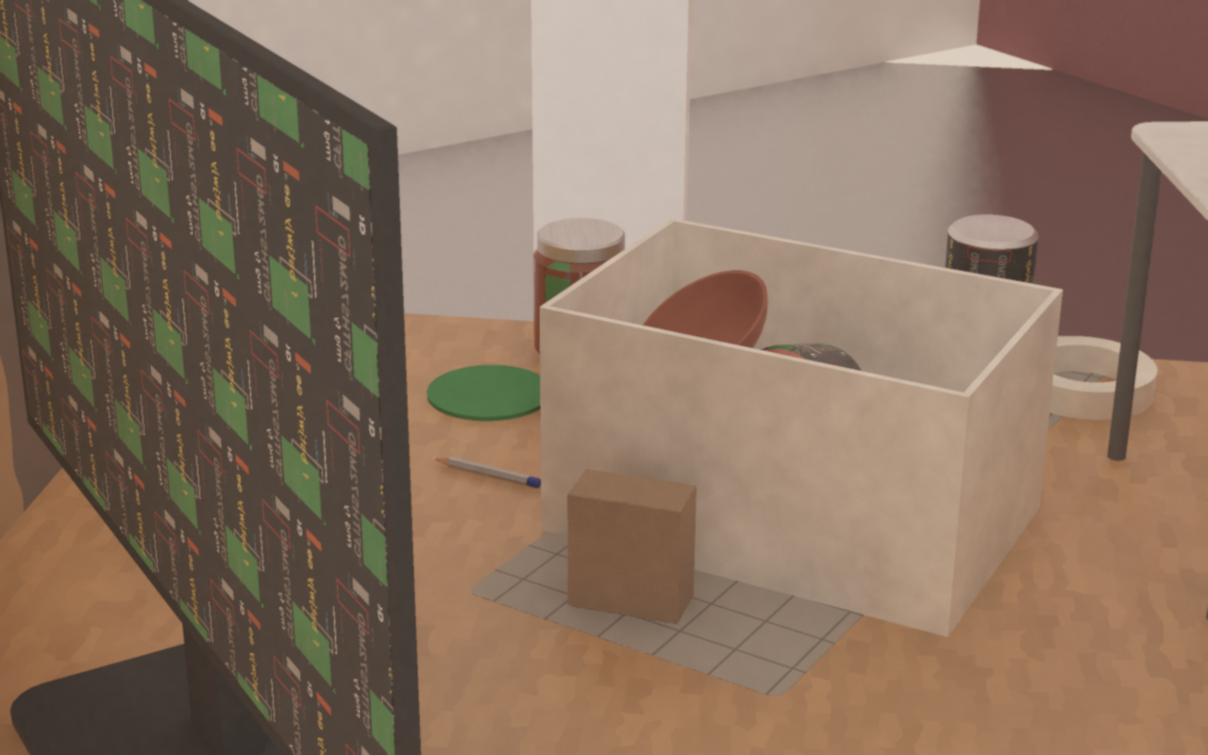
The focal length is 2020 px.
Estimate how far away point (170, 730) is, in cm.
118.1
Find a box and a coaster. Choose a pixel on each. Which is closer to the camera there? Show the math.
Box: pixel (630, 545), depth ≈ 129.7 cm
Coaster: pixel (486, 393), depth ≈ 162.7 cm
Compare the depths: 129.7 < 162.7
Answer: box
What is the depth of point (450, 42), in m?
5.13
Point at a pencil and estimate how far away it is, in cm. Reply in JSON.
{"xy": [490, 471], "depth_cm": 149.7}
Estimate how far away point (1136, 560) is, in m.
1.39
